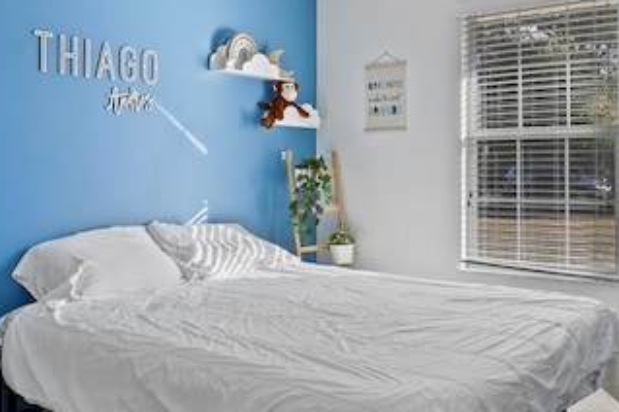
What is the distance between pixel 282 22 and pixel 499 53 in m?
1.65

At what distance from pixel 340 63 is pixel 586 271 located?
7.82ft

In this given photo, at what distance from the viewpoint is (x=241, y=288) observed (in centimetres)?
321

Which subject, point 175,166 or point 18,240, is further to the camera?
point 175,166

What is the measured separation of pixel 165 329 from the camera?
8.27ft

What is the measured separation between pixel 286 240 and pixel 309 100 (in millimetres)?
1106

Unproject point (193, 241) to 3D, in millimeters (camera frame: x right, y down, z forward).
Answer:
(-621, 188, 3584)

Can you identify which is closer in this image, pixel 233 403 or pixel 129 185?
pixel 233 403

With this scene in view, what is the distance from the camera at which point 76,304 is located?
2919 mm

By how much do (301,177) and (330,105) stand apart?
674mm

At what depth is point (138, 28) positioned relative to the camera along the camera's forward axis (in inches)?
144

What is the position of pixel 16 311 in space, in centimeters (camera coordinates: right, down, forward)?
(-124, 44, 295)

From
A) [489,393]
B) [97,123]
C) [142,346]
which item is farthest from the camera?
[97,123]

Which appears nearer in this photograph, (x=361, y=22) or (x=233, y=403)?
(x=233, y=403)

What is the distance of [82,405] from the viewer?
2485 millimetres

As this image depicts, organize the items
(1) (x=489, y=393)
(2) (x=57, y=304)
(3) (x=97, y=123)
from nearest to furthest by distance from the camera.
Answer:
(1) (x=489, y=393)
(2) (x=57, y=304)
(3) (x=97, y=123)

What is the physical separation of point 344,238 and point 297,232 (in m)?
0.35

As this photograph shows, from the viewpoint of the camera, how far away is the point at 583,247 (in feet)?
11.5

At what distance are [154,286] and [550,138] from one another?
243cm

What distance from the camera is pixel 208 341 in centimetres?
233

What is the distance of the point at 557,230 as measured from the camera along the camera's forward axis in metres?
3.62

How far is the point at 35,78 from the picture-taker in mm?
3250

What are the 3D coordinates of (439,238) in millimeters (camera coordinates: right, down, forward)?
(917, 220, 4191)
